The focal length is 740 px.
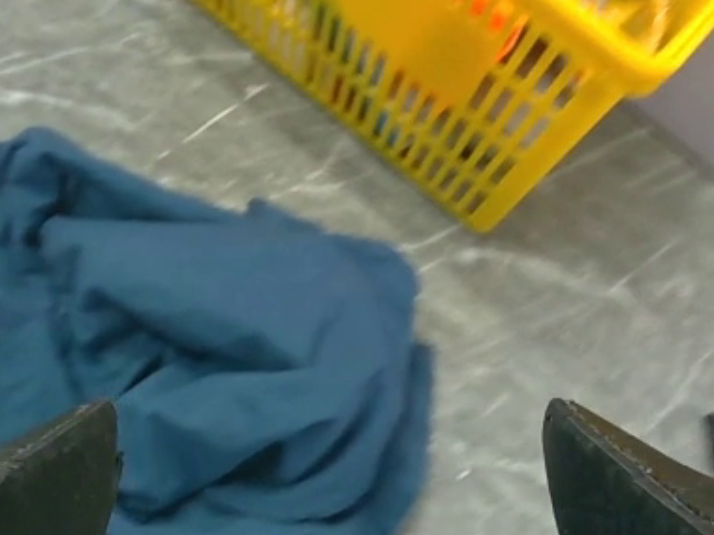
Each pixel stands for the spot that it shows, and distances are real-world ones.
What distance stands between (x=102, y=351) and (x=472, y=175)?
0.300 meters

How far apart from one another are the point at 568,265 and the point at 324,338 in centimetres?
29.4

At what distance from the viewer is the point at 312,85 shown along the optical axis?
639 millimetres

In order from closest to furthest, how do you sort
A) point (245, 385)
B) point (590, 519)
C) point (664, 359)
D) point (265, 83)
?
point (590, 519) → point (245, 385) → point (664, 359) → point (265, 83)

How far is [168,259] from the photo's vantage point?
17.88 inches

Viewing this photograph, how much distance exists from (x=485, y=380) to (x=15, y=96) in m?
0.429

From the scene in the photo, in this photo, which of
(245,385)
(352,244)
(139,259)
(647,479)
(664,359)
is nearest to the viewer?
(647,479)

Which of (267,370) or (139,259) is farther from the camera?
(139,259)

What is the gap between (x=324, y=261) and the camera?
464 mm

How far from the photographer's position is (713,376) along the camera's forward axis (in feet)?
2.027

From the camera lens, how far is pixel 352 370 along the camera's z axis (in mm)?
420

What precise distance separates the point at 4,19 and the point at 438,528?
534mm

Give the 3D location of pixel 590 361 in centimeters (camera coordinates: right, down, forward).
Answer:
(19.0, 7.7, 59.5)

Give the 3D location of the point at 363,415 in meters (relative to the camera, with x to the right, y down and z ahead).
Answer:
(0.004, 0.090, 0.441)

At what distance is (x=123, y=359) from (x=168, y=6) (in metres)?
0.349

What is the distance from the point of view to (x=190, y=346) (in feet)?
1.476

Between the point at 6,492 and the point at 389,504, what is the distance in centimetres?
39.7

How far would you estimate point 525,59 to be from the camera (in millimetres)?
483

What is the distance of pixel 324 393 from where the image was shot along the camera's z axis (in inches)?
16.00

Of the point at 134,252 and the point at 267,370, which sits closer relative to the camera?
the point at 267,370

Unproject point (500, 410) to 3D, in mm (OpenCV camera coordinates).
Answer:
(109, 108, 553)

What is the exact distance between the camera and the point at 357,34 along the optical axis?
557mm

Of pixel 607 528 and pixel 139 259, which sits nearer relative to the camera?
pixel 607 528
